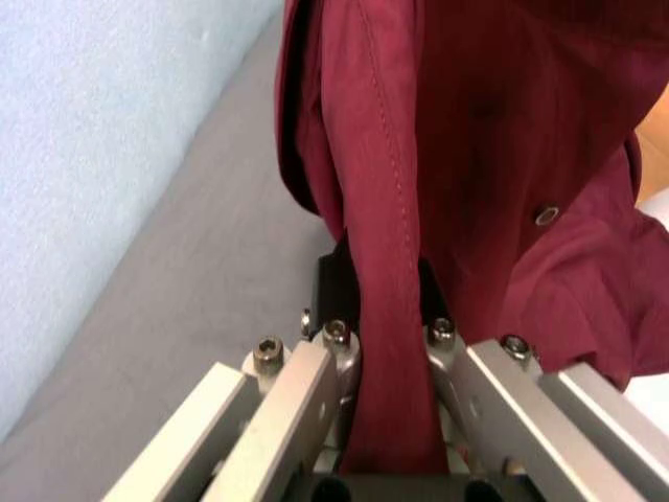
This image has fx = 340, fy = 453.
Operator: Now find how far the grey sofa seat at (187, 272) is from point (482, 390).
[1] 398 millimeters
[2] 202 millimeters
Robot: [1] 398 millimeters
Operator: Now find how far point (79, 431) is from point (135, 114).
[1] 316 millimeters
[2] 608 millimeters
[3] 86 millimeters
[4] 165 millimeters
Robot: [1] 316 millimeters
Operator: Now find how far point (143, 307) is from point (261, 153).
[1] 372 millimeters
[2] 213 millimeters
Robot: [2] 213 millimeters
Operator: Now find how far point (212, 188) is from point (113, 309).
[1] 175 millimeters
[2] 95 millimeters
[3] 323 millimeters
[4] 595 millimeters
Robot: [1] 175 millimeters
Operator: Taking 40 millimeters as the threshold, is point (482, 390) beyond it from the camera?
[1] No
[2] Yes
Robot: [2] Yes
